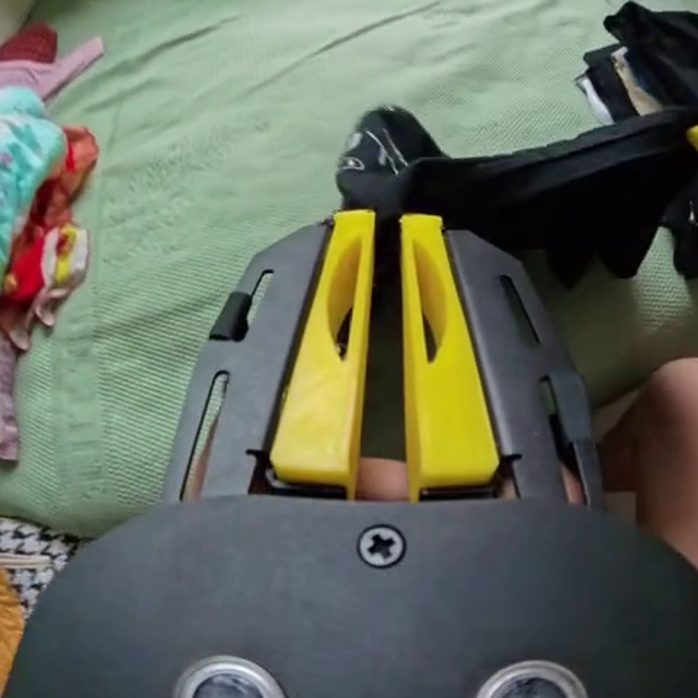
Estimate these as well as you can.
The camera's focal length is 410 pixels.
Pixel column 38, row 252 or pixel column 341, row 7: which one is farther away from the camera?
Pixel column 341, row 7 sits farther back.
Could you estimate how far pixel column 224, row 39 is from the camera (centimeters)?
It's 73.0 centimeters away.
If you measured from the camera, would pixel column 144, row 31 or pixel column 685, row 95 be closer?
Pixel column 685, row 95.
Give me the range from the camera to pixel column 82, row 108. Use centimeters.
Somewhere near 72.4 centimeters.
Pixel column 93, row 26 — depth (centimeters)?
The camera is 84.9 centimeters from pixel column 93, row 26.
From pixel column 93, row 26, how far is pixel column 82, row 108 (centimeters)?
I'd say 45.4 centimeters.
